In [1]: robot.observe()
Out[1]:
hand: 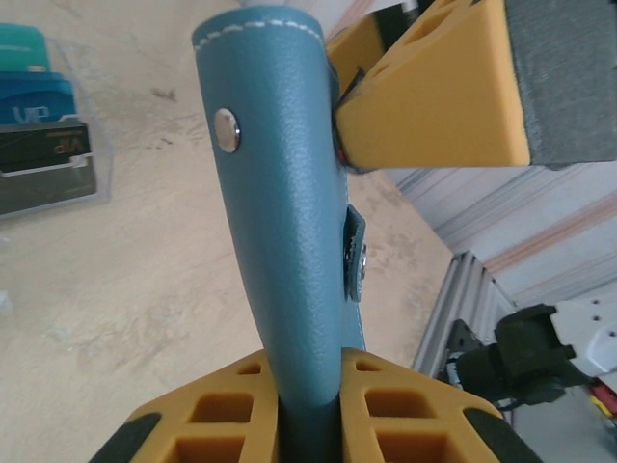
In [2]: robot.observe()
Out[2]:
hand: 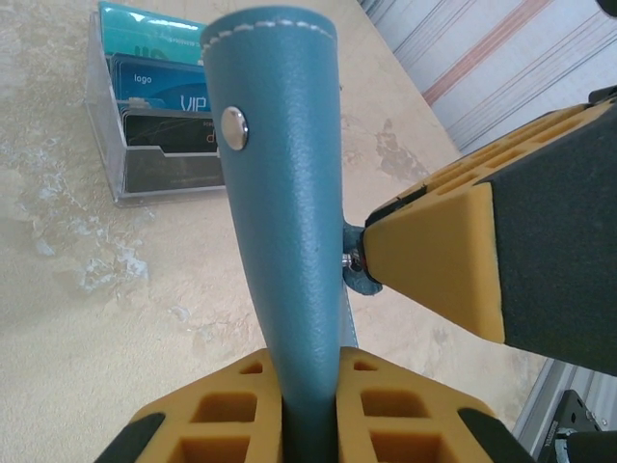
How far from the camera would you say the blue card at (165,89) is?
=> Approximately 274 mm.
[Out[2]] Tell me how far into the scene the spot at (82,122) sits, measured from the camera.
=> Approximately 280 mm.
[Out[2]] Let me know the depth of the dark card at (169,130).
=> Approximately 266 mm.
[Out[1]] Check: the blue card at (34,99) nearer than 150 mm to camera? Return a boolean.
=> False
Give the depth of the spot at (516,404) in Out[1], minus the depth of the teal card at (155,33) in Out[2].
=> 139 mm.
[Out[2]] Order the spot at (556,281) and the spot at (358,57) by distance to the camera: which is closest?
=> The spot at (556,281).
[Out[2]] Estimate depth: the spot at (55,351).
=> Approximately 209 mm.
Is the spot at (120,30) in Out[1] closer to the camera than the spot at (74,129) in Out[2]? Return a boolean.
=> False
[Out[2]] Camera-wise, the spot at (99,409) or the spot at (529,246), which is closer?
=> The spot at (529,246).
